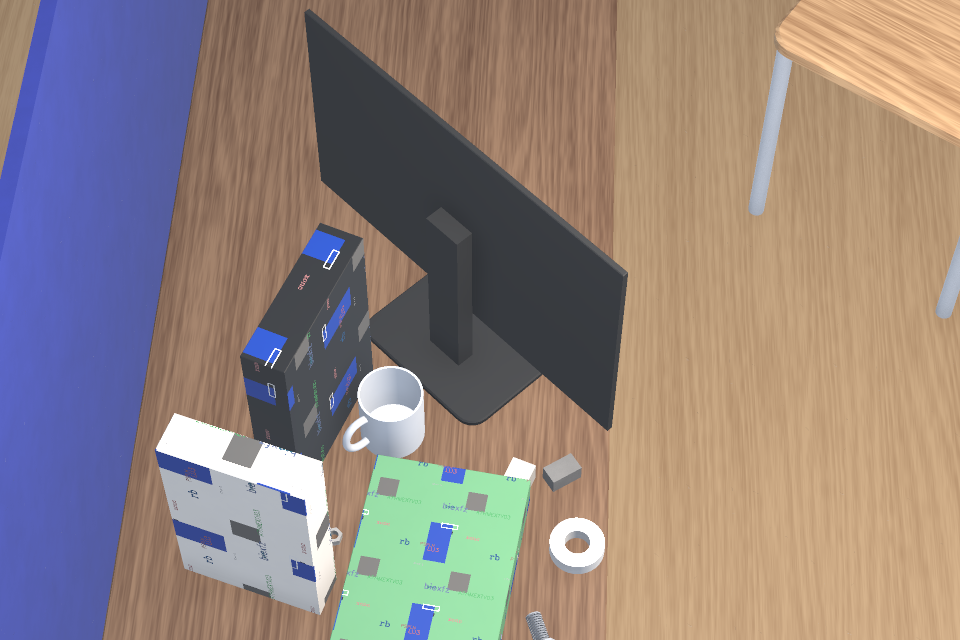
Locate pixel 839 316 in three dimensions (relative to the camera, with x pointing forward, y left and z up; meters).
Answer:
(3.601, -0.622, 0.006)

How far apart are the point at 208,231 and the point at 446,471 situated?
1.743 ft

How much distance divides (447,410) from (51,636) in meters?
0.574

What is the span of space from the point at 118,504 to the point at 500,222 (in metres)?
0.831

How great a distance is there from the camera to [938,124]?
3.251 m

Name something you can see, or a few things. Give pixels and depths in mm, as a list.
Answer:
- block (562, 472): 2629 mm
- mug (389, 413): 2700 mm

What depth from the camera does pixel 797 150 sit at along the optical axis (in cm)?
380.6

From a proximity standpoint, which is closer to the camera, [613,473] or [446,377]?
[446,377]

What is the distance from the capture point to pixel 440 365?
2735 mm

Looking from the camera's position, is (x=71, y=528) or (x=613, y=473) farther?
(x=613, y=473)

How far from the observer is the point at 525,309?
253.8 centimetres

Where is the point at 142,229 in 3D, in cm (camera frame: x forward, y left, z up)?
(304.9, 49.4, 13.3)

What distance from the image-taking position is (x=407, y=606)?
2490mm

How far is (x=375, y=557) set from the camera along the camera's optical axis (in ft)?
8.290

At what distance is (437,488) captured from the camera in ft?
8.466

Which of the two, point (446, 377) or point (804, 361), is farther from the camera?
point (804, 361)

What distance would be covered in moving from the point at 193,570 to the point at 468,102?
826mm

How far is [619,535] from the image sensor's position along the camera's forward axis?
3.362 metres
